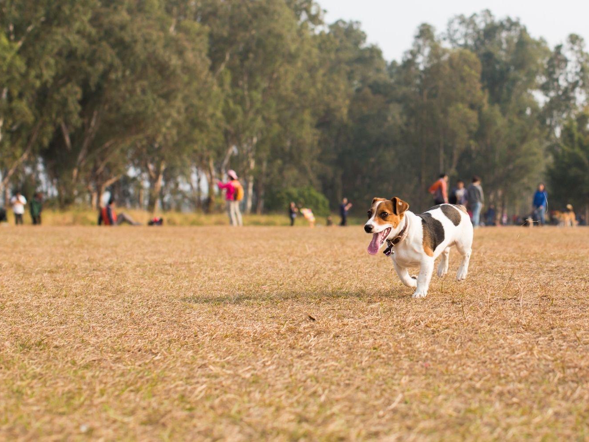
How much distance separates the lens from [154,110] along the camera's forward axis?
122 feet

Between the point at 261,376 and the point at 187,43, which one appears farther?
the point at 187,43

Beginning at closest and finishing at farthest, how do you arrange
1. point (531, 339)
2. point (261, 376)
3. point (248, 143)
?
1. point (261, 376)
2. point (531, 339)
3. point (248, 143)

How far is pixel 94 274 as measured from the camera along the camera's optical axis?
8719mm

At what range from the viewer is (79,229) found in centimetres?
2423

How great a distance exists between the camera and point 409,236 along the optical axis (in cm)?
609

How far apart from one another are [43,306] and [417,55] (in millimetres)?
65461

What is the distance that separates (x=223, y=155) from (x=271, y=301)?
47.9 meters

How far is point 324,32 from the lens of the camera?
63.4 metres

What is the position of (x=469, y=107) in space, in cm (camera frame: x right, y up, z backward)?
(1715, 1118, -6323)

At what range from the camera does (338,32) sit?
245 ft

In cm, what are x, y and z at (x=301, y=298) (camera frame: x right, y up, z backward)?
(7, -78, -649)

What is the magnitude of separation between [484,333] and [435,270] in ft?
15.4

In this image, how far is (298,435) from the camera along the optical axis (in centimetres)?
277

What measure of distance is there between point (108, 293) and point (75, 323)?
1.68 meters

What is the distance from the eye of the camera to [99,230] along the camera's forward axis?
77.4 feet

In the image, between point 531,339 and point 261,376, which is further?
point 531,339

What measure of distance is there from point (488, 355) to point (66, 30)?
3314 cm

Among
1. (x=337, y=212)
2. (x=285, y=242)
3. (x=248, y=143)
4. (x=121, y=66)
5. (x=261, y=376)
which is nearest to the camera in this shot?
(x=261, y=376)

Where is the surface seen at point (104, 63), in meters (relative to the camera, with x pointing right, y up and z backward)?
(-10.61, 8.77, -35.72)

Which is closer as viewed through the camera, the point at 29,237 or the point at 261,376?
the point at 261,376

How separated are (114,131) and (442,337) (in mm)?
38135

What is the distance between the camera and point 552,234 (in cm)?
2005
